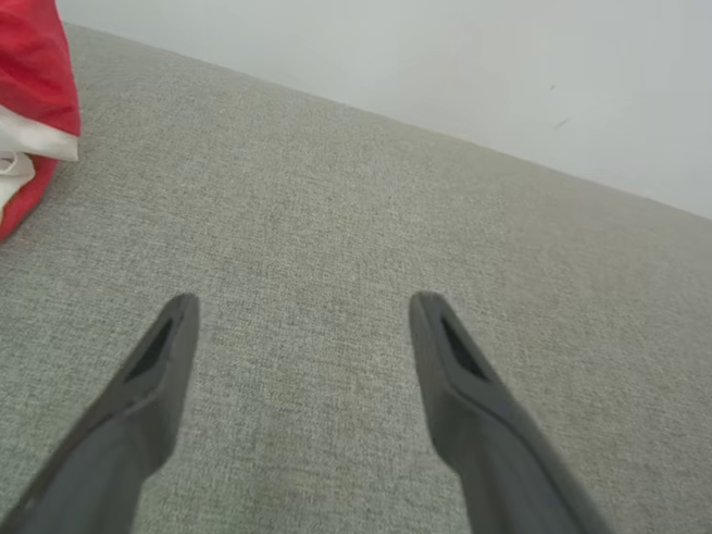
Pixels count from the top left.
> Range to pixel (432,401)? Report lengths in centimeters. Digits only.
9.0
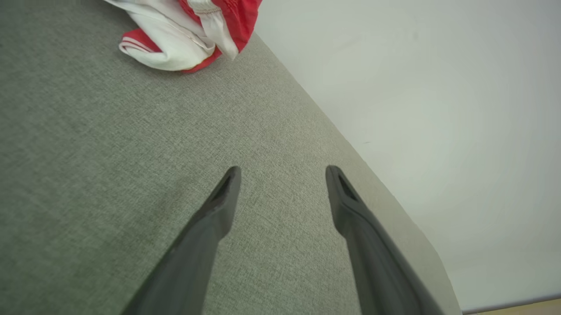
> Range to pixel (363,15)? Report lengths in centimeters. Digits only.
47.9
